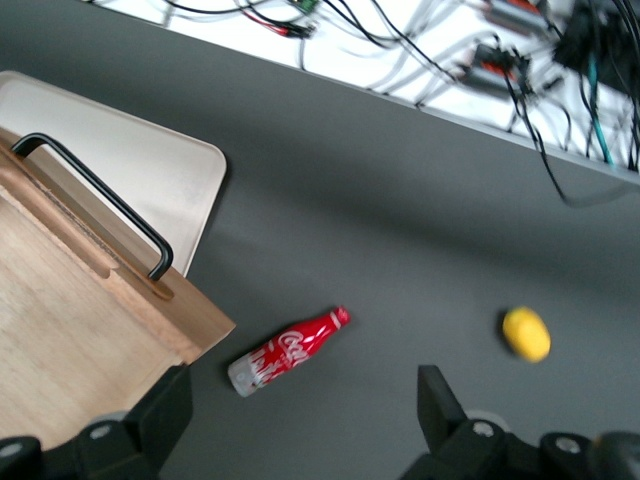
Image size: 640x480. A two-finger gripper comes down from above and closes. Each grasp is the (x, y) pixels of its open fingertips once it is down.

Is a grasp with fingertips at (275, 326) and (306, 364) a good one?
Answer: Yes

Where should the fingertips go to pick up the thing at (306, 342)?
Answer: [[279, 324], [304, 364]]

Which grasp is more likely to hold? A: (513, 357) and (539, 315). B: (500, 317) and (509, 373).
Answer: A

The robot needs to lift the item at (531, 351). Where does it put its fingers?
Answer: [[501, 344], [538, 315]]

